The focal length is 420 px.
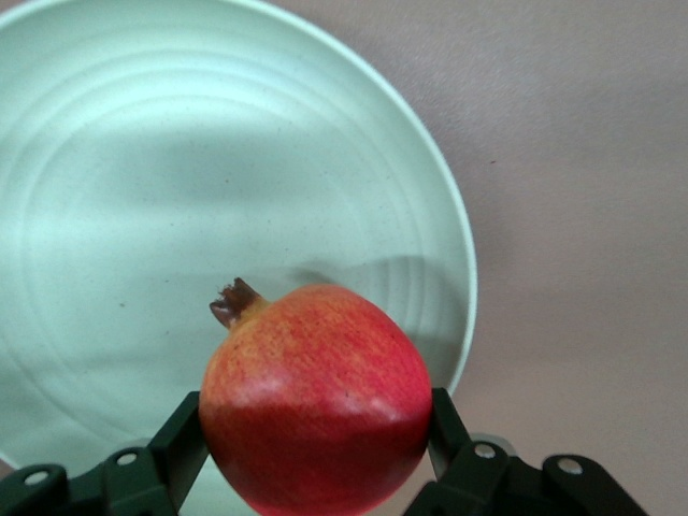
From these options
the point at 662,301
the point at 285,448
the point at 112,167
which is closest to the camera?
the point at 285,448

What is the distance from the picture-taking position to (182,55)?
14.9 cm

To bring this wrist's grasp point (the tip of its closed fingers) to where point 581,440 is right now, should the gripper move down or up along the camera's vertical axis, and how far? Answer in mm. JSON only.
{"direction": "down", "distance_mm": 30}

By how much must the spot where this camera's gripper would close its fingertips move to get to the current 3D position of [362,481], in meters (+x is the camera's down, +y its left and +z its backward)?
(0.005, -0.015, 0.044)

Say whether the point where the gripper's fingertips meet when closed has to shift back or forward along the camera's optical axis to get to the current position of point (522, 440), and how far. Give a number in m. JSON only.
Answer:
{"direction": "forward", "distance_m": 0.041}

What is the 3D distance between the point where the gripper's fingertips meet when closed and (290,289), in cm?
5.1

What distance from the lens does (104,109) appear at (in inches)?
6.19

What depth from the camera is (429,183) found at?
0.157 metres

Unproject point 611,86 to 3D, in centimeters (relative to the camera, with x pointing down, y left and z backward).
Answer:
(-6.8, -10.3, -16.0)

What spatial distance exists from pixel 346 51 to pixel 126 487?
0.467ft

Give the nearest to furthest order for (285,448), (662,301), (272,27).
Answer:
(285,448) → (272,27) → (662,301)

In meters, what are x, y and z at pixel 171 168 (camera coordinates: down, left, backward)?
(-0.036, 0.070, -0.165)

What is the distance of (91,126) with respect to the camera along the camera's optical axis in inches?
6.27

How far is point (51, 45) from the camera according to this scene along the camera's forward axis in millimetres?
143

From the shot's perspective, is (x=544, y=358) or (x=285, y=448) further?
(x=544, y=358)

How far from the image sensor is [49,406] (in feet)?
0.621

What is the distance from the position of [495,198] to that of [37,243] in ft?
0.628

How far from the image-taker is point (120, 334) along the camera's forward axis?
18.4cm

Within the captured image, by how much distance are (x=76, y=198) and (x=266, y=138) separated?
0.081m

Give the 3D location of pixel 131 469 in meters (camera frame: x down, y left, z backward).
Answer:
(0.054, 0.055, -0.106)

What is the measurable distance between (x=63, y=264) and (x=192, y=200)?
63 millimetres

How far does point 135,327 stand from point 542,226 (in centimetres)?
18.2

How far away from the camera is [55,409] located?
0.190 meters

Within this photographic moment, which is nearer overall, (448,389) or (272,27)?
(272,27)

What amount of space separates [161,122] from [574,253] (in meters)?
0.178

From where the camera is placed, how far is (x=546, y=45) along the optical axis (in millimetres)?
156

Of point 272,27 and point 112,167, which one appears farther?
point 112,167
